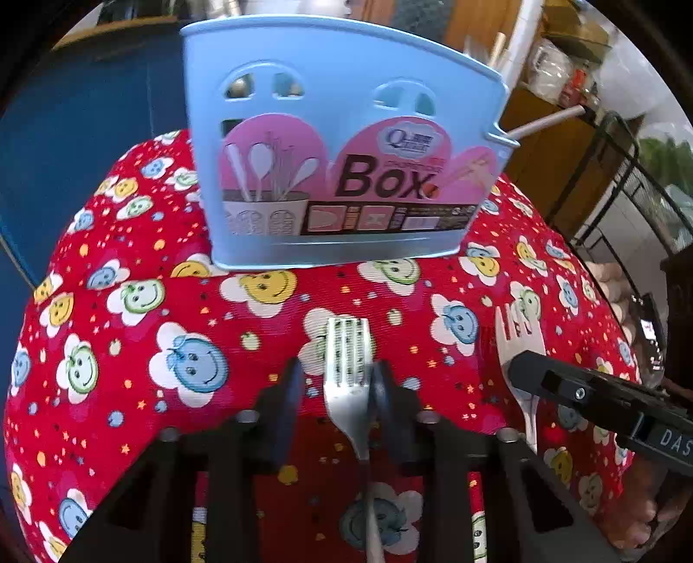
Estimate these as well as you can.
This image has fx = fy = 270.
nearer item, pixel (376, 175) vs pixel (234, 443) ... pixel (234, 443)
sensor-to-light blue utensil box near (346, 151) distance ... 10.6 cm
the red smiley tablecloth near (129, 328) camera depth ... 10.6 cm
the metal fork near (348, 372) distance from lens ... 12.0 cm
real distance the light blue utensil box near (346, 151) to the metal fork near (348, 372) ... 10.0 cm
